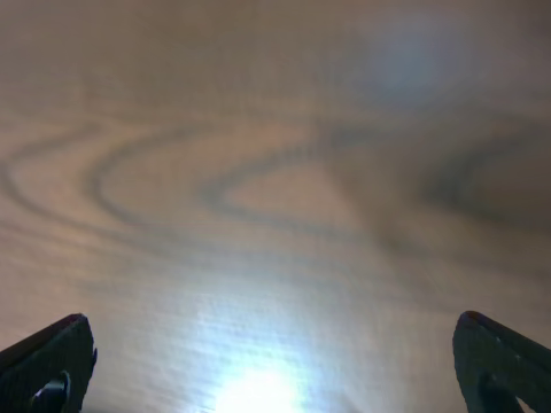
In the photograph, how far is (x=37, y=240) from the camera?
277 millimetres

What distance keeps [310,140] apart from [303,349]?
122mm

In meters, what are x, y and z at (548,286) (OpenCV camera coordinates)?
(0.133, 0.039, 0.182)

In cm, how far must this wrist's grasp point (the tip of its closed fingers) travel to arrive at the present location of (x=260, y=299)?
13.0

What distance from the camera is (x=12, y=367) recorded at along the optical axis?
0.218 ft

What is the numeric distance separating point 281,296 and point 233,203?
64mm

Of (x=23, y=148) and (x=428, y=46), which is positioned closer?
(x=428, y=46)

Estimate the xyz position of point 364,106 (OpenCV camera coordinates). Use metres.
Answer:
(0.052, -0.059, 0.218)

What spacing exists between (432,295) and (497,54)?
0.13 m

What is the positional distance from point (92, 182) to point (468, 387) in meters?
0.26

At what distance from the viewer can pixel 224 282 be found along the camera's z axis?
9.07 inches

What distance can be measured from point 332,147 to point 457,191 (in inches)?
2.83

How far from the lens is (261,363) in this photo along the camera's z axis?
0.716ft

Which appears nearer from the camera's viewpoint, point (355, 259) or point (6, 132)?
point (355, 259)

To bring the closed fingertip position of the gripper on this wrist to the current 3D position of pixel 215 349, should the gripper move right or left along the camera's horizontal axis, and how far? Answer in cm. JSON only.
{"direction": "left", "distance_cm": 3.5}

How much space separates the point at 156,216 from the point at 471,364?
20.7cm

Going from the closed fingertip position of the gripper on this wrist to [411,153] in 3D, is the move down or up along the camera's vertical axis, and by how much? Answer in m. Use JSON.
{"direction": "up", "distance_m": 0.064}

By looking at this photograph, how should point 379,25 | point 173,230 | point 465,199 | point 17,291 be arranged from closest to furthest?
1. point 465,199
2. point 379,25
3. point 173,230
4. point 17,291

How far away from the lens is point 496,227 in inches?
7.54

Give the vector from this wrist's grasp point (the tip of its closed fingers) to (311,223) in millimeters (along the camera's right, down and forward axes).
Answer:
(23, -25, 124)

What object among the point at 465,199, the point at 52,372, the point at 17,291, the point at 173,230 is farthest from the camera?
the point at 17,291

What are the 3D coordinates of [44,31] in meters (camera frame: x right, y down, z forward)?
(-0.191, -0.145, 0.300)

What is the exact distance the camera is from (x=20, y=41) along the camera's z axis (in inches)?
12.09

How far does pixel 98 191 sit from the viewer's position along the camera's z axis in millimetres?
265

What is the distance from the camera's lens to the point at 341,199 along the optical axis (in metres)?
0.22

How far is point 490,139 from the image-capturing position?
0.646 ft
